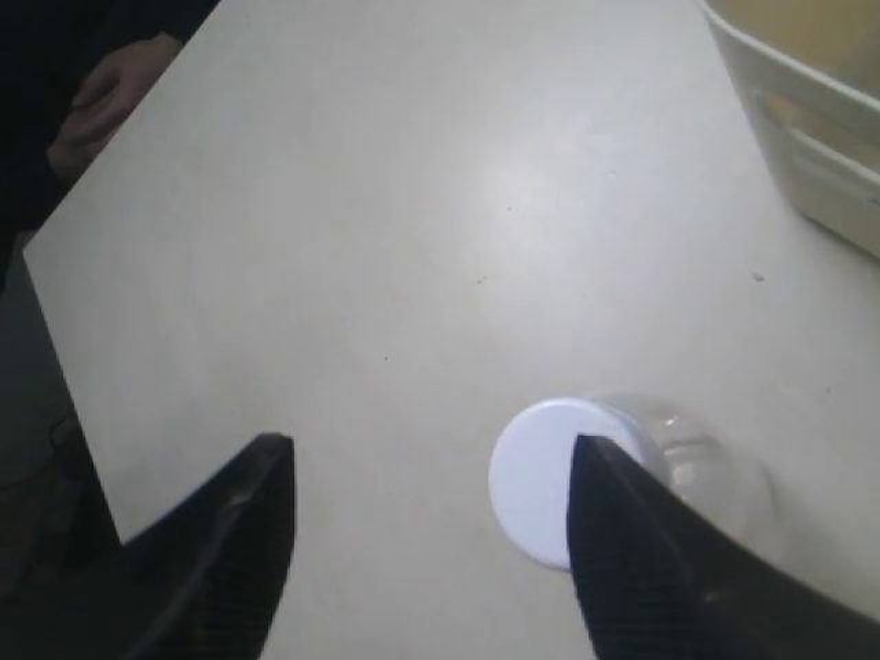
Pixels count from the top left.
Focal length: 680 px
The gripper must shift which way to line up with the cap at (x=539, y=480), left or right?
right
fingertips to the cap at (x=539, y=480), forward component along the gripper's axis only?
about 0.029m
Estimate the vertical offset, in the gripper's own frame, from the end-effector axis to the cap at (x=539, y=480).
down by 0.021m
